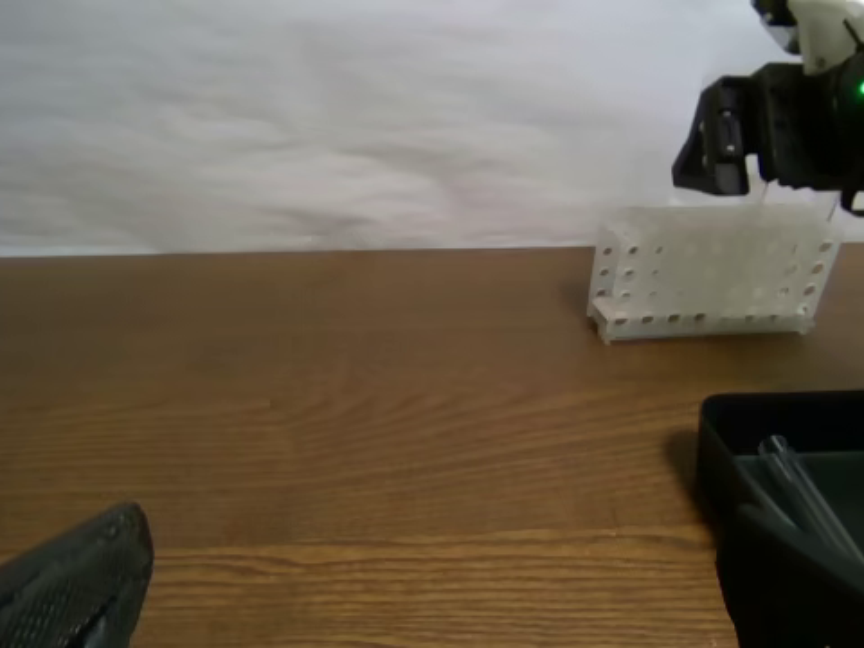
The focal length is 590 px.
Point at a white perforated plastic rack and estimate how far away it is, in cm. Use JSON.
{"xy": [710, 272], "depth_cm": 44.6}
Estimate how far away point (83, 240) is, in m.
0.614
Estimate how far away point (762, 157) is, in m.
0.333
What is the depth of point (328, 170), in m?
0.586
